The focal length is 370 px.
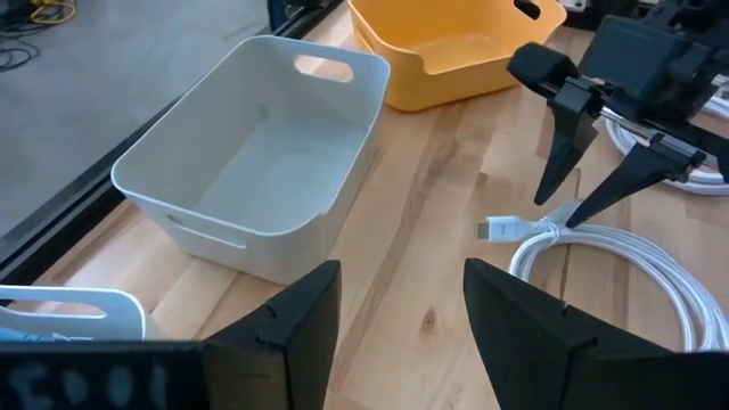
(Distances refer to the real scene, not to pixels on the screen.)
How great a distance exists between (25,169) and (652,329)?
2066 millimetres

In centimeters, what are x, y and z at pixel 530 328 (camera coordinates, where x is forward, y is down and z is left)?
(6.9, 2.3, -3.1)

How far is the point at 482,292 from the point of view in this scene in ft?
0.297

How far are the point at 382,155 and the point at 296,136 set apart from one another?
8.8cm

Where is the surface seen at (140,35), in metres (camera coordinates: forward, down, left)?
(2.115, -1.003, 1.316)

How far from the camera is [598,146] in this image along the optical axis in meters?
0.362

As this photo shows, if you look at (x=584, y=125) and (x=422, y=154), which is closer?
(x=584, y=125)

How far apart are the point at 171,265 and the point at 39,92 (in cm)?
220.2

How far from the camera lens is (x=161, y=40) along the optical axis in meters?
2.086

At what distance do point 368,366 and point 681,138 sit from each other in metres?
0.243

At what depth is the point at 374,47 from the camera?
1.164 ft

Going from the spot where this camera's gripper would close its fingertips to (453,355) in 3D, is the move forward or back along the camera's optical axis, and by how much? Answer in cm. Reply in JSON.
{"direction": "forward", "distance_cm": 13.4}

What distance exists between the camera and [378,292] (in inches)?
10.66

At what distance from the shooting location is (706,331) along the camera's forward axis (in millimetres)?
237

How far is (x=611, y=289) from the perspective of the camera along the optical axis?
27.1 cm

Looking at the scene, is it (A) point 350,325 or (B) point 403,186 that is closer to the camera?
(A) point 350,325

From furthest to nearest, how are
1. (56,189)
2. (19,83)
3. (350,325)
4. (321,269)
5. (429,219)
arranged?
1. (19,83)
2. (56,189)
3. (429,219)
4. (350,325)
5. (321,269)

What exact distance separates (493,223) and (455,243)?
3.7 centimetres

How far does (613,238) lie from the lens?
0.281m

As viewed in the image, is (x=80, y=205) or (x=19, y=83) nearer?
(x=80, y=205)

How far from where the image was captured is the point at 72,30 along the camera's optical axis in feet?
7.039

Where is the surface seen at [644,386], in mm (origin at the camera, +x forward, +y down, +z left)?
(44, 22, -34)

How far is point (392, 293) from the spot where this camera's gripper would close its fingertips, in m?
0.166

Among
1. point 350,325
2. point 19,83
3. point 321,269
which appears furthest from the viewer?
point 19,83

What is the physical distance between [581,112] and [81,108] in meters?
2.160

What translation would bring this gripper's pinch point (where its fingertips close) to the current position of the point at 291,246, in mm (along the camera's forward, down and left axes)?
(118, 4, 57)

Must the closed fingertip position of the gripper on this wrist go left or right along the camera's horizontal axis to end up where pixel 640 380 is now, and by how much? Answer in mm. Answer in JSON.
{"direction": "right", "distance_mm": 23}
